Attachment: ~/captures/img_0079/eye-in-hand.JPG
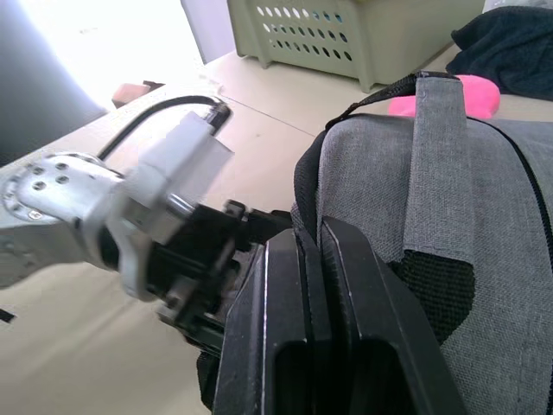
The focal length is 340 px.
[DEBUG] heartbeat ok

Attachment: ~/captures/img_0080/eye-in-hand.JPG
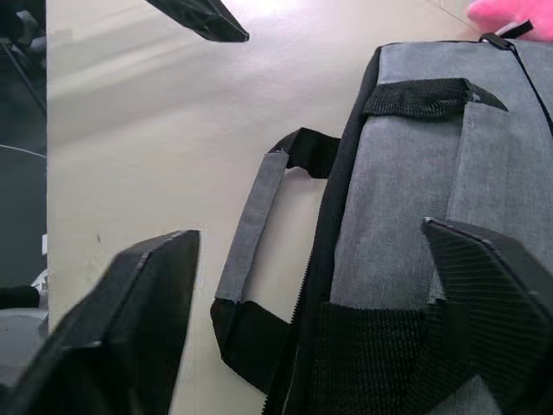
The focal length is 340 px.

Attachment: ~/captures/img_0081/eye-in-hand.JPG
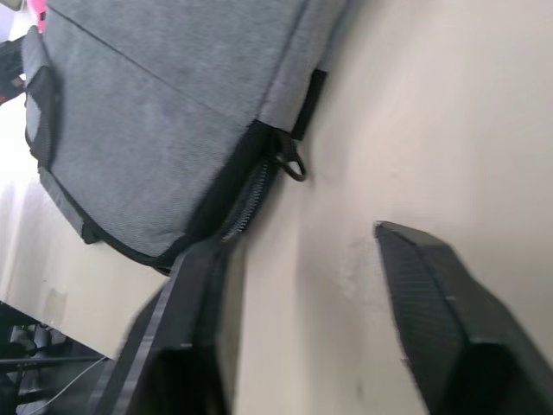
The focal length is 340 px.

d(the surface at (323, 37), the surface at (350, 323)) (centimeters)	9.5
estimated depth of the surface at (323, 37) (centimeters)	11.4
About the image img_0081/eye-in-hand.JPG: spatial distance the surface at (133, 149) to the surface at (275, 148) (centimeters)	7.4
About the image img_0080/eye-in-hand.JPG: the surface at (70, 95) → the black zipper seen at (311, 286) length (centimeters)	32.7
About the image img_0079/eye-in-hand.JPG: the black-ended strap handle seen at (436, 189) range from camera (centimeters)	10.1
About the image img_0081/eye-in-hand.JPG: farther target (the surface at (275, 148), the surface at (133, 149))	surface at (133, 149)
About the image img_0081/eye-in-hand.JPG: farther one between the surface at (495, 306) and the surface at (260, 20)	surface at (260, 20)
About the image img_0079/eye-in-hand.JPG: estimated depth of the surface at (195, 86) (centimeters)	59.1
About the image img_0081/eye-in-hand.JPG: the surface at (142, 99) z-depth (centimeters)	15.3
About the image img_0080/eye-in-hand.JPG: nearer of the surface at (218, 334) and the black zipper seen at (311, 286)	black zipper seen at (311, 286)
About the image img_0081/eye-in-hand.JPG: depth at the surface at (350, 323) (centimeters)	11.1
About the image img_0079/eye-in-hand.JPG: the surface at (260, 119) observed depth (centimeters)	45.8
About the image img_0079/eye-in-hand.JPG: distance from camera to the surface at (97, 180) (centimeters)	19.6
